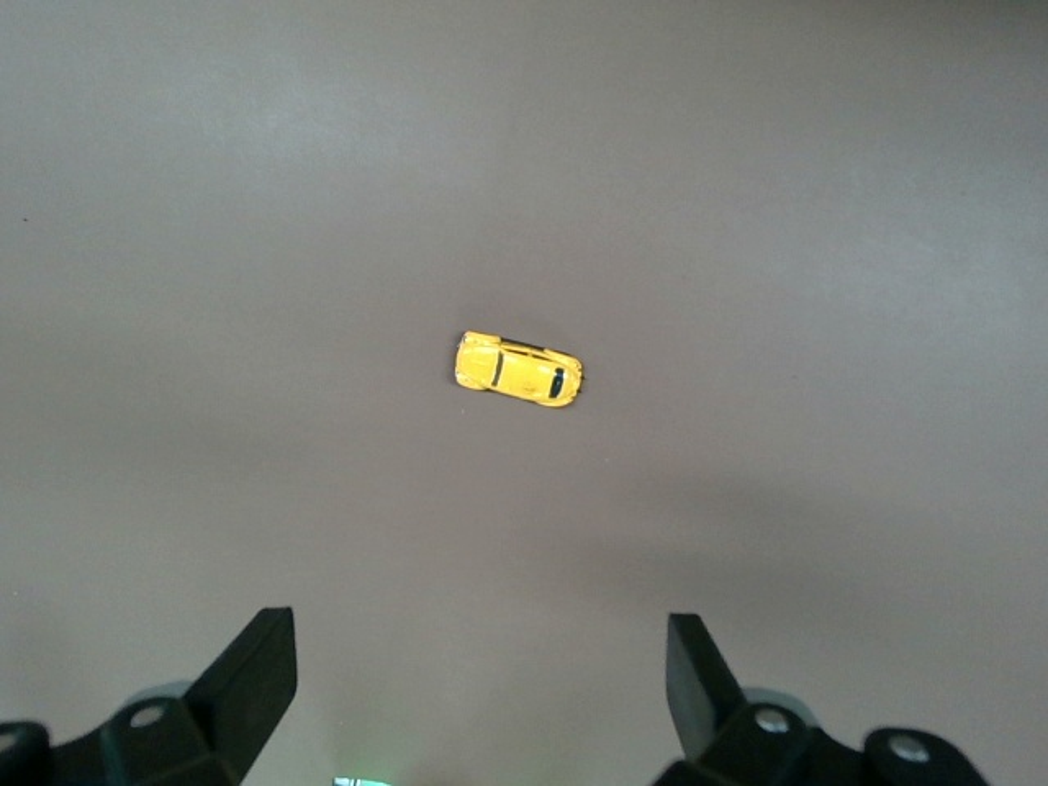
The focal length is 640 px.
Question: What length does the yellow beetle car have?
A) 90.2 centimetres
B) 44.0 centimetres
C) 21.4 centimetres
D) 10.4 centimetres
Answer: D) 10.4 centimetres

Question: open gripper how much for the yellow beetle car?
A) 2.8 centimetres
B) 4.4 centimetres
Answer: B) 4.4 centimetres

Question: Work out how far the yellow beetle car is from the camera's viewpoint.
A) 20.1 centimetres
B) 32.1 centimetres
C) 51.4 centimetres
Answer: C) 51.4 centimetres

